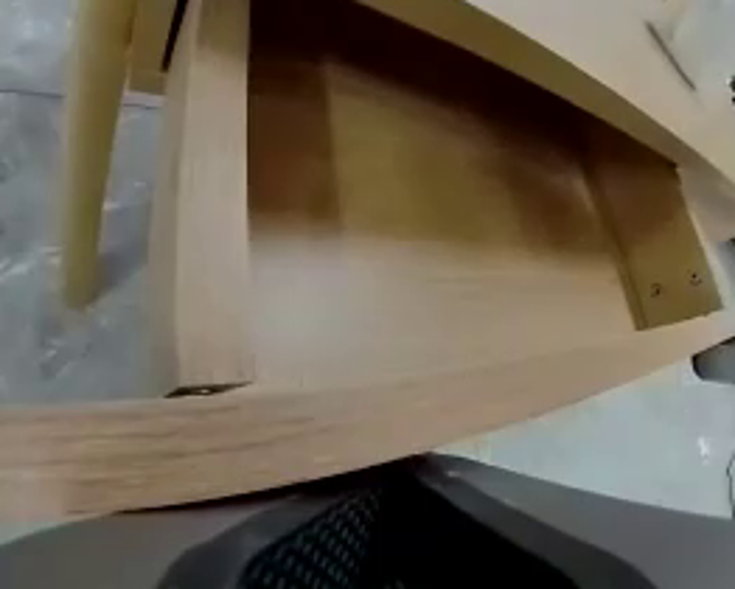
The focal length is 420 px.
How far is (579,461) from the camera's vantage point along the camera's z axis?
31.51 inches

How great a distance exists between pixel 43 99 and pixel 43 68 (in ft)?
0.192

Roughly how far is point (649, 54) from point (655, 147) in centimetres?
10.9

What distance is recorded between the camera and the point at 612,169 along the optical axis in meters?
0.317

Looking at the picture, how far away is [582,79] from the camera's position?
0.152 meters

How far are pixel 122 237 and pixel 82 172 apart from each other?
0.238 meters

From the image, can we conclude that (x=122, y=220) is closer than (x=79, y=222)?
No

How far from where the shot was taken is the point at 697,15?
253mm

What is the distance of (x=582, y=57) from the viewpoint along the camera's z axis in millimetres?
154

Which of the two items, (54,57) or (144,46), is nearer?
(144,46)

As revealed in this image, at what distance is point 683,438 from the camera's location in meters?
1.060

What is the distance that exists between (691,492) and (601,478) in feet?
1.606

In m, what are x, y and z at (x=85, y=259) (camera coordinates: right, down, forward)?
(-0.278, -0.030, 0.384)

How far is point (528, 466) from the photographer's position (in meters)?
0.725

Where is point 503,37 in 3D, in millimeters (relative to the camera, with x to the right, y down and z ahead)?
(47, -90, 130)

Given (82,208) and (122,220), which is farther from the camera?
(122,220)

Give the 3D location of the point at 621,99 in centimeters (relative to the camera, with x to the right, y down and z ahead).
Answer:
(11.8, -9.0, 16.7)

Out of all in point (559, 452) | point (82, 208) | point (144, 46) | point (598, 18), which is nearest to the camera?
point (144, 46)

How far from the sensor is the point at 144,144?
1.803 ft

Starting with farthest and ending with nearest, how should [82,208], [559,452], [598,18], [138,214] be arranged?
[559,452]
[138,214]
[82,208]
[598,18]

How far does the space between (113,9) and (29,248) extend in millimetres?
400

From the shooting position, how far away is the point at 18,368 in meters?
0.413

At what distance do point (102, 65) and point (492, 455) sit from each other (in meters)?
0.725
